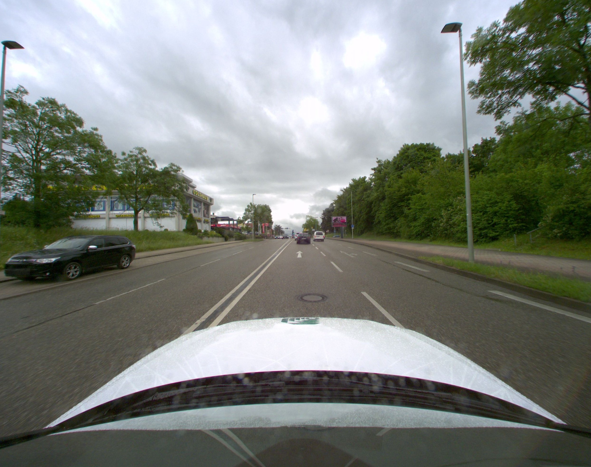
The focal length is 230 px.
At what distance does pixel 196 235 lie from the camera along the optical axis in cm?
3920

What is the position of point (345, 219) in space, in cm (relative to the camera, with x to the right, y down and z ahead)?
(1303, -357, 6038)

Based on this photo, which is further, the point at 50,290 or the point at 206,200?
the point at 206,200

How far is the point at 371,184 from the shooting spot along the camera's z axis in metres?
47.7

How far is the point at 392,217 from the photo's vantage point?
36.1 metres

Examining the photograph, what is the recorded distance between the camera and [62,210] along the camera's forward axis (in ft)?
54.1

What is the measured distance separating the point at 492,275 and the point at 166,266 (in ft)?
45.0

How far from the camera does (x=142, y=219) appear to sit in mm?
41666

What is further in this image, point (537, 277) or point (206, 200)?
point (206, 200)

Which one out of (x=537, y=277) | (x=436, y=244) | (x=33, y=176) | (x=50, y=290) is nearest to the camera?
(x=537, y=277)

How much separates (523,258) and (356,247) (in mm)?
12629

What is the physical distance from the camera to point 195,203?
4951 cm

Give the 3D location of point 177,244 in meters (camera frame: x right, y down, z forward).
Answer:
(-13.55, 1.25, 26.60)

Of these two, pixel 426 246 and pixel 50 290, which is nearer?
pixel 50 290

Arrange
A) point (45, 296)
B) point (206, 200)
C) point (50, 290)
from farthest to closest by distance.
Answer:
point (206, 200), point (50, 290), point (45, 296)

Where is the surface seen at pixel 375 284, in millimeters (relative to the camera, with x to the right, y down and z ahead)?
(2320, 1466, 6699)

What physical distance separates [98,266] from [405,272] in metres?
12.6

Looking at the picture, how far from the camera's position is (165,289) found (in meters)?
6.76

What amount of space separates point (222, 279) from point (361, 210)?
4549cm

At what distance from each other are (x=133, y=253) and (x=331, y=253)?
11.9 m

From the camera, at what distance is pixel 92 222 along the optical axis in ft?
138

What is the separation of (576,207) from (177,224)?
46709 mm

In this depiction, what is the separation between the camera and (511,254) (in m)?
11.5
